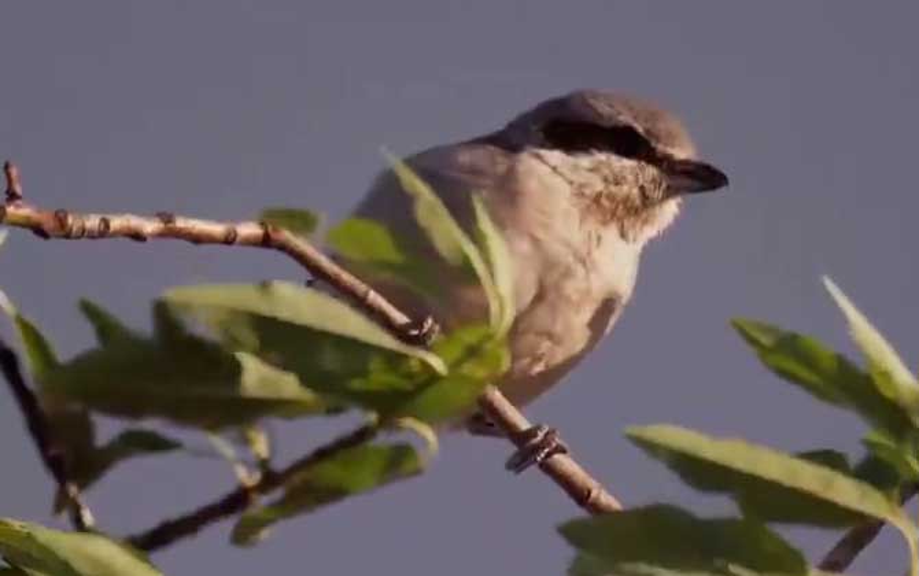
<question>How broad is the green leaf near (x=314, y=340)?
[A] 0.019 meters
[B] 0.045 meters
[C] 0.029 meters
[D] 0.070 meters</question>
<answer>A</answer>
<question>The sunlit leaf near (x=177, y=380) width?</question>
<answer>0.021 meters</answer>
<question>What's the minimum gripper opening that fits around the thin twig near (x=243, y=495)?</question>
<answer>0.004 meters</answer>
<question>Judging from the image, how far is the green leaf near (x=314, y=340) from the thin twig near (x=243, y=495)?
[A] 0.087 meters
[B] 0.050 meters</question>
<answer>B</answer>
